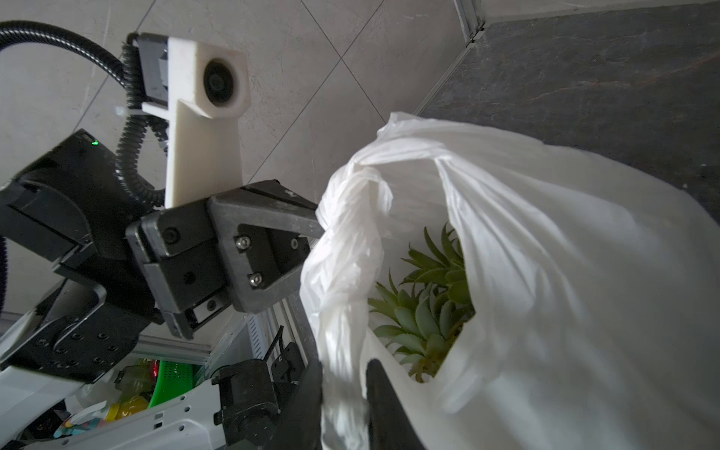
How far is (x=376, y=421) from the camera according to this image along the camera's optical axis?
0.214 ft

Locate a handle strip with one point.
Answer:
[343,323]

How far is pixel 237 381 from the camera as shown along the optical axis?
0.353 m

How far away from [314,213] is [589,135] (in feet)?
1.306

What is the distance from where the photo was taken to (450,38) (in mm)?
575

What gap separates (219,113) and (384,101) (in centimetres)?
51.5

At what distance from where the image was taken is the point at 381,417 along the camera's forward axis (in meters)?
0.065

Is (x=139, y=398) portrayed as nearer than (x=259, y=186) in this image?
No

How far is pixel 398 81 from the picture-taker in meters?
0.568

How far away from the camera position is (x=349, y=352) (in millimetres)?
86

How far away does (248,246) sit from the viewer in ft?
0.445

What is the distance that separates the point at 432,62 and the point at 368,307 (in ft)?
2.126

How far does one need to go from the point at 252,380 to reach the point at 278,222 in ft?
1.078

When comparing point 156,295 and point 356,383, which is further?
point 156,295

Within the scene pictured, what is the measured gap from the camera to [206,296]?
0.142 meters

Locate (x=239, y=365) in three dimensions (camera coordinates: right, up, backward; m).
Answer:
(-0.159, -0.193, -0.373)

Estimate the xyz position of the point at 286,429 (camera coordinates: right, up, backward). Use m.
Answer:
(-0.015, -0.047, -0.062)

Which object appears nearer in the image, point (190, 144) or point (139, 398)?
point (190, 144)
